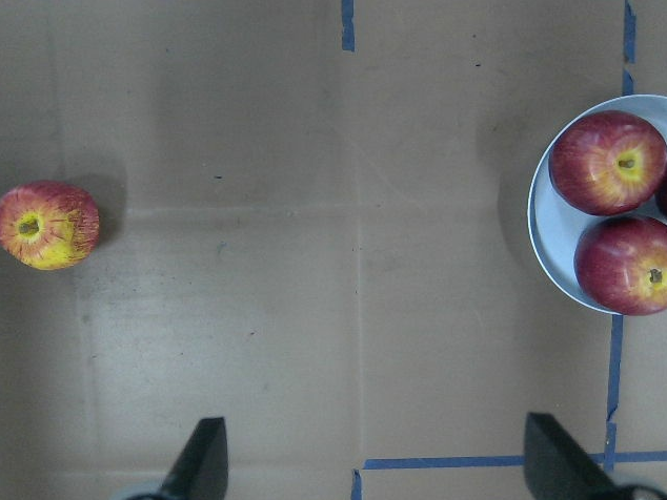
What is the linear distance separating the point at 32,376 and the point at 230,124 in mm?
292

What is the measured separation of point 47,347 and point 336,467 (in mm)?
283

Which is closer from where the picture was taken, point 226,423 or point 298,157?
point 298,157

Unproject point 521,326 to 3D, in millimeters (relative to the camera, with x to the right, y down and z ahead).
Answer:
(166, 68, 432)

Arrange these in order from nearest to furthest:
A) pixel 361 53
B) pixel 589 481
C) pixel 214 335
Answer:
pixel 589 481 < pixel 361 53 < pixel 214 335

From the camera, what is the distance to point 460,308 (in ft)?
1.413

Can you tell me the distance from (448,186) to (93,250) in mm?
314

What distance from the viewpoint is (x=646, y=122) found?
0.350 metres

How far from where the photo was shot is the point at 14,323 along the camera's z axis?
0.438m

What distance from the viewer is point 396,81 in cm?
40.8

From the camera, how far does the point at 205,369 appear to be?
441mm

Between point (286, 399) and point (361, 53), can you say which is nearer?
point (361, 53)

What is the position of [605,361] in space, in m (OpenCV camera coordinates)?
(0.243, 0.100, 0.435)

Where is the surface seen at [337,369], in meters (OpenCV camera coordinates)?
(0.003, 0.107, 0.439)

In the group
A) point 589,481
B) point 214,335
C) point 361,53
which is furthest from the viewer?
point 214,335

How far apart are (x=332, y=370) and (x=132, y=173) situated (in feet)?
0.805

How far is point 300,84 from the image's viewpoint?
1.345 feet

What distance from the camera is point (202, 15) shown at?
40.4 cm

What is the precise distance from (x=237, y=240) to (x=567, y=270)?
28.4cm

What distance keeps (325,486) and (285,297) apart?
182mm

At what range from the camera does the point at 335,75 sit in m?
0.409

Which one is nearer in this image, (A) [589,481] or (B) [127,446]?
(A) [589,481]

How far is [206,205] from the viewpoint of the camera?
0.423 m
